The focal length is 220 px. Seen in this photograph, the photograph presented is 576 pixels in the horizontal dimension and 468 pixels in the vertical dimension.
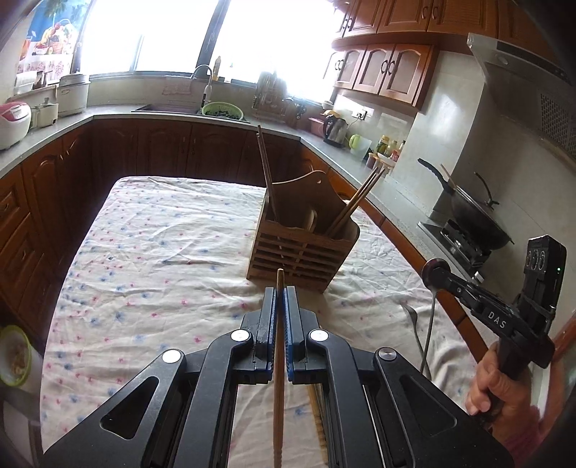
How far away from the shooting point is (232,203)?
53.0cm

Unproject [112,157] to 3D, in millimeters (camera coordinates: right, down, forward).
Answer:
(-1074, -517, 1090)

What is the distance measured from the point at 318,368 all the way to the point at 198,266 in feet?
1.025

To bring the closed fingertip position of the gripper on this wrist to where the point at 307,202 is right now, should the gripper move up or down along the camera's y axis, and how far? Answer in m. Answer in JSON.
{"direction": "up", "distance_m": 0.089}

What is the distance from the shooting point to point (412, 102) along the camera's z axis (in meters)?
0.822

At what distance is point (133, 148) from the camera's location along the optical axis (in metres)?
1.116

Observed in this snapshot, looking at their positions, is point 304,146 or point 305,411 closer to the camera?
point 305,411

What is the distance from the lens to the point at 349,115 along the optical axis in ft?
5.658

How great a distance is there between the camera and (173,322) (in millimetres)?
256

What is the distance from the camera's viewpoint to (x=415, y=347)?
1.052ft

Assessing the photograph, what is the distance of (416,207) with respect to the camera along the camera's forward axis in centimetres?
90.5

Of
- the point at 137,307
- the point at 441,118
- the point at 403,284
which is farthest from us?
the point at 441,118

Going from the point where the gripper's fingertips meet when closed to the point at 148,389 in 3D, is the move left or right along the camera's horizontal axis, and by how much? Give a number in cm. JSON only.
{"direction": "left", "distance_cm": 4.1}

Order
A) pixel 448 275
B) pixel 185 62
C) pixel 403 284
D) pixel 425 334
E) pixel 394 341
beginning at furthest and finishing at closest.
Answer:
pixel 185 62
pixel 403 284
pixel 425 334
pixel 394 341
pixel 448 275

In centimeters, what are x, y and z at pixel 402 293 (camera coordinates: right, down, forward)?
(28.7, 13.1, 44.0)

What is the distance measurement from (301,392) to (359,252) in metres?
0.380

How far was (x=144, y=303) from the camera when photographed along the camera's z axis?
25.9cm

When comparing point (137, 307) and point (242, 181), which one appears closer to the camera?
point (137, 307)

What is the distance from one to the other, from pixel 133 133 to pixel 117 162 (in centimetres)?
22.8

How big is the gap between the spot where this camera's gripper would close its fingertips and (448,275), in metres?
0.187

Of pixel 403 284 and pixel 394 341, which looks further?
pixel 403 284

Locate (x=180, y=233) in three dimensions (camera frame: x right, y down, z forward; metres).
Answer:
(-0.185, -0.006, 0.396)

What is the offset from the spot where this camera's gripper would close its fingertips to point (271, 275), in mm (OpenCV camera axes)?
(-9, 29, 229)

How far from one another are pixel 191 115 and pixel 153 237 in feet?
3.634

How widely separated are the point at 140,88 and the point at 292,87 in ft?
4.530

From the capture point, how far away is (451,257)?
0.554m

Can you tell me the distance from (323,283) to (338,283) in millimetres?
59
